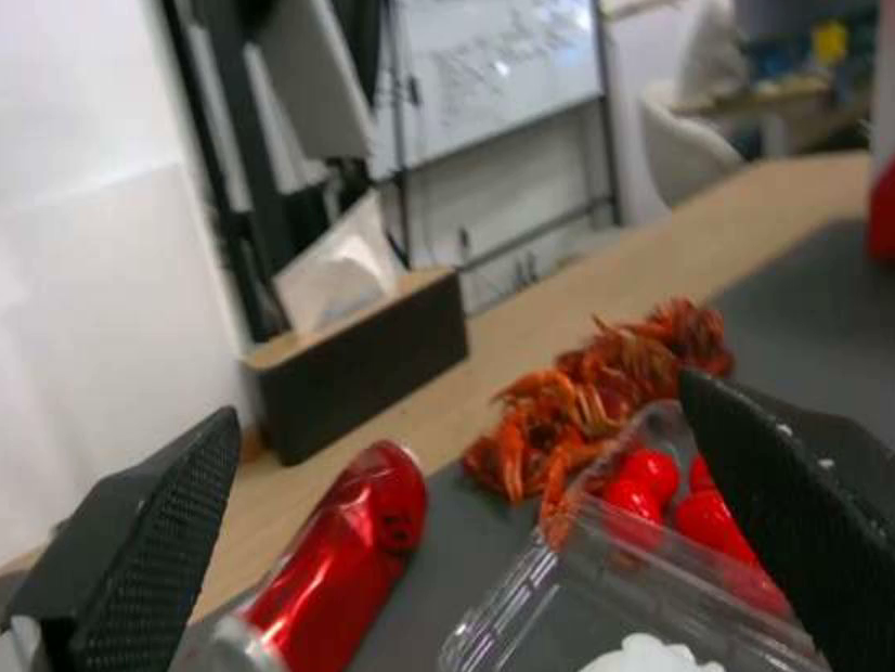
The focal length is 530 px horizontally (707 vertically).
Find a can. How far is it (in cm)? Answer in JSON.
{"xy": [283, 647], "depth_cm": 24.4}
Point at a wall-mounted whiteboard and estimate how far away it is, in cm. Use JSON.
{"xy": [496, 37], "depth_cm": 259.8}
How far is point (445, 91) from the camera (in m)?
2.517
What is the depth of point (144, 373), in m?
0.496
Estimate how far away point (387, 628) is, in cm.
30.0
